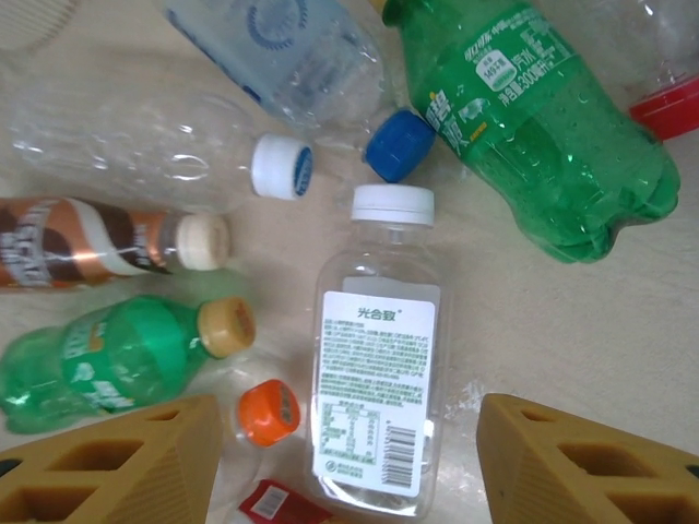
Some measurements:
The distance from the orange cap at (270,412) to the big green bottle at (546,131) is 17.6 cm.
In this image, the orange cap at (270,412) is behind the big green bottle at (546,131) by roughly 4.9 cm.
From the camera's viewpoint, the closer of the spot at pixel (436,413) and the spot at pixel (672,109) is the spot at pixel (672,109).
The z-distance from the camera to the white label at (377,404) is 20.1 cm.
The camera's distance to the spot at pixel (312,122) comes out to 20.3 cm.
